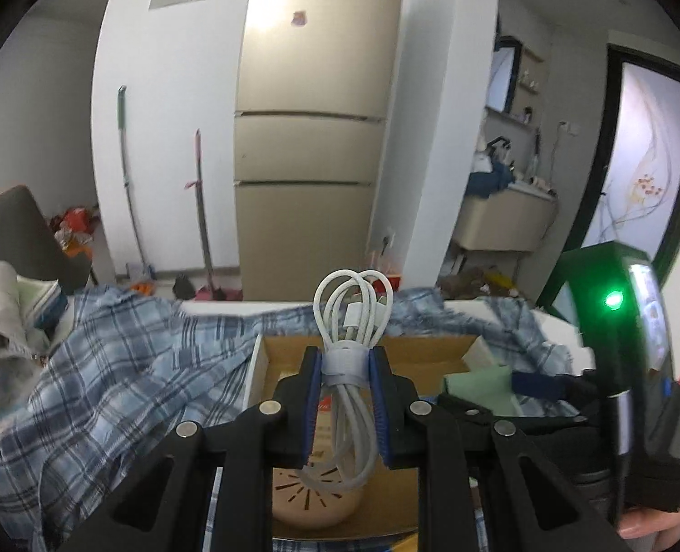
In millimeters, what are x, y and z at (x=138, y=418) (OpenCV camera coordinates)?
(-176, 122, 171)

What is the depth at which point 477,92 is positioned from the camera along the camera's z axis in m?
0.931

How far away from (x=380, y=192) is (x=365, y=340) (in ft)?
5.090

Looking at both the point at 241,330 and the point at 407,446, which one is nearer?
the point at 407,446

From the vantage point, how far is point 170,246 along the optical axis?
1.432 metres

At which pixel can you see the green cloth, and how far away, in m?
(480, 383), 0.181 m

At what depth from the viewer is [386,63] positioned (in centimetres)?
75.5

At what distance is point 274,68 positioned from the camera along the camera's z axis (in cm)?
69.6

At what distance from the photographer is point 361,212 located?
106.4 cm

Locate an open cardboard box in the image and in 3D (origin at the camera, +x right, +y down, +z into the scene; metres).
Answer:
(430, 355), at (0.101, 0.089, 0.293)

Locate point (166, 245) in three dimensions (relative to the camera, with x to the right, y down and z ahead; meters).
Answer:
(-1.029, -0.185, 1.423)

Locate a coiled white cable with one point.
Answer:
[351, 339]

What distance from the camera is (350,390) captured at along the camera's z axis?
4.43 inches

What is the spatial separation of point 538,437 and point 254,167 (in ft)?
3.245

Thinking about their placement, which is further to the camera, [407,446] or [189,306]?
[189,306]

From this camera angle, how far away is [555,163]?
143.2cm

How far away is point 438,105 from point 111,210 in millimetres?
1783

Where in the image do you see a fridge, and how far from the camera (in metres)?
(309, 148), 0.887 metres

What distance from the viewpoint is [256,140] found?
32.55 inches

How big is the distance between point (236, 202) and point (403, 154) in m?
0.854
